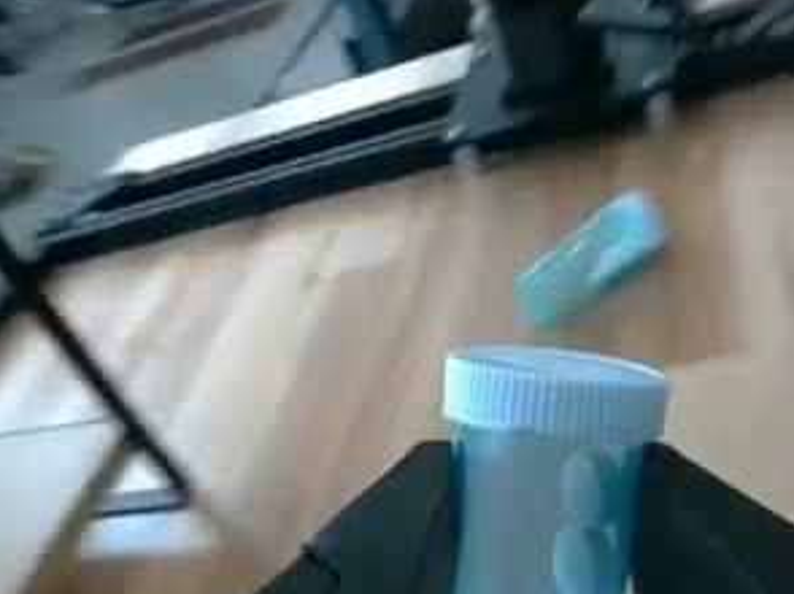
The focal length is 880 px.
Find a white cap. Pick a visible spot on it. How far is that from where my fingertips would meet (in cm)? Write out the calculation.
Where the fingertips would meet: at (556, 486), depth ≈ 11.0 cm
White cap: at (568, 395), depth ≈ 9.5 cm
Ahead = object depth − fingertip depth = 9.5 − 11.0 = -1.5 cm
Right of the fingertips ≈ 0.0 cm
Down from the fingertips ≈ -1.2 cm
Total distance = √(ahead² + right² + down²) = √((-1.5)² + 0.0² + (-1.2)²) = 1.9 cm
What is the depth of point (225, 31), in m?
4.19
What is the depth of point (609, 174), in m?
0.43
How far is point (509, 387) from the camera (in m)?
0.10
